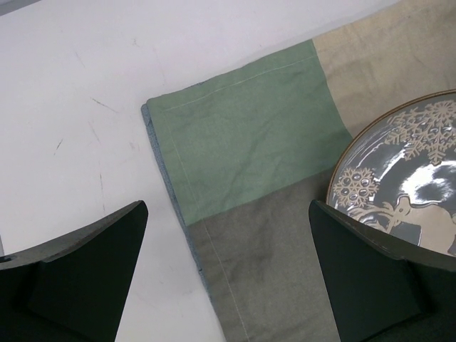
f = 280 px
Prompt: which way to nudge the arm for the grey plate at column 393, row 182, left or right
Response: Right.

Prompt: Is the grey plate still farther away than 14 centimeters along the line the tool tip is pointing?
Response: Nope.

